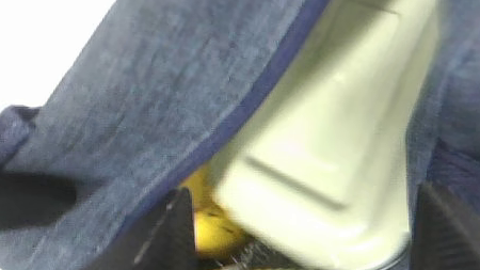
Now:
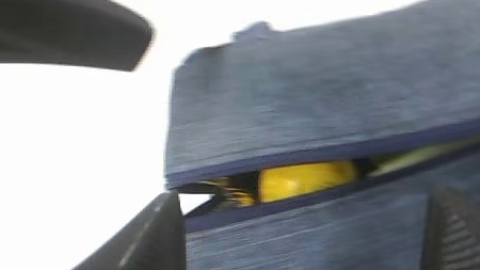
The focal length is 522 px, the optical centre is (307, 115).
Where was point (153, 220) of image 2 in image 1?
on the gripper
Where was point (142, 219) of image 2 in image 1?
on the gripper
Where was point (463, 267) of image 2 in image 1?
on the gripper
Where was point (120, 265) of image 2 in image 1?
on the gripper
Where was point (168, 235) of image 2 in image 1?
on the gripper
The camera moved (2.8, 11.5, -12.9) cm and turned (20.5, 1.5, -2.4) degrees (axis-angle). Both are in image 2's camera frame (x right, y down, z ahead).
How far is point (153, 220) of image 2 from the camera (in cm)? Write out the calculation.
Same point in image 1: it moves with the camera, so can't triangulate
Depth ≈ 9.9 cm
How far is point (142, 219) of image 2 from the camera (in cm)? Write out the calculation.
Same point in image 1: it moves with the camera, so can't triangulate
Depth ≈ 10.0 cm
